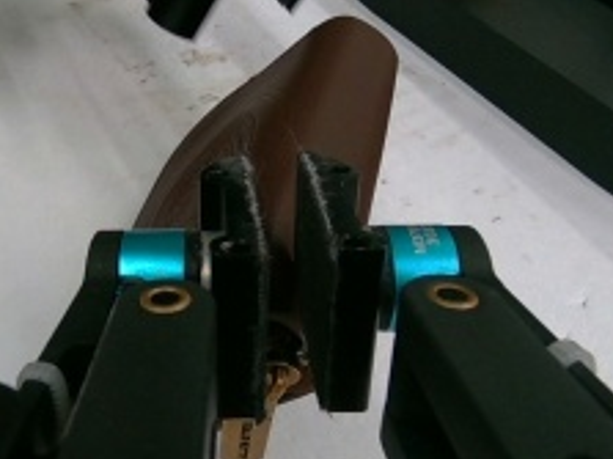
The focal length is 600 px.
What's the camera's distance to the spot at pixel <94, 267>? 0.083 m
Is the spot at pixel <276, 199> or the spot at pixel <559, 199> the nearer one? the spot at pixel <276, 199>
I'd like the distance from the camera to the spot at pixel <306, 138>. 0.124 m
What is the distance between the spot at pixel <215, 270> and the spot at pixel <306, 138>, measured point to point? 0.050 m
Is the spot at pixel <314, 133> at less than 0.07 m from the camera? nope
